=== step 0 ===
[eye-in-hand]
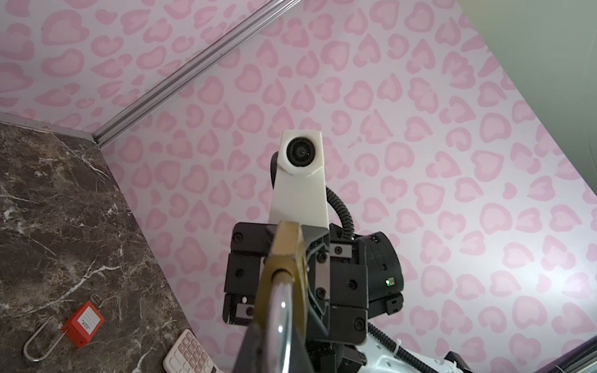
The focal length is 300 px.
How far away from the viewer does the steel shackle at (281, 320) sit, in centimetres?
8.1
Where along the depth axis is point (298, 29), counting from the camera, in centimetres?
75.7
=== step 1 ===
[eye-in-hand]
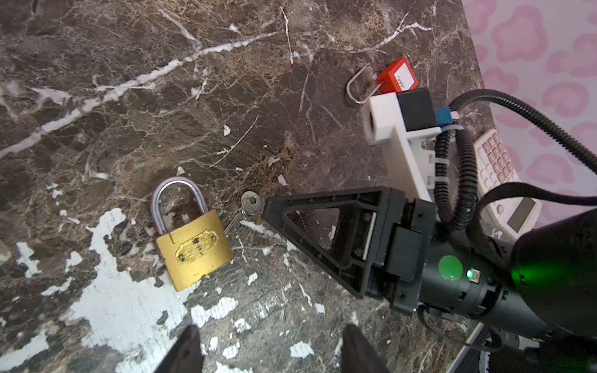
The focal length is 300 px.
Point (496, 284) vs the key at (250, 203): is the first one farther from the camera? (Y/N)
N
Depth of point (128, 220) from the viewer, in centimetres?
20.3
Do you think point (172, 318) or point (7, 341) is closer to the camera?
point (7, 341)
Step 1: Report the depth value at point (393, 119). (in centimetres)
22.3
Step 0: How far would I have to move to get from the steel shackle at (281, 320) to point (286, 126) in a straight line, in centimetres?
70.9
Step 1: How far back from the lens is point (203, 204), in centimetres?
22.5
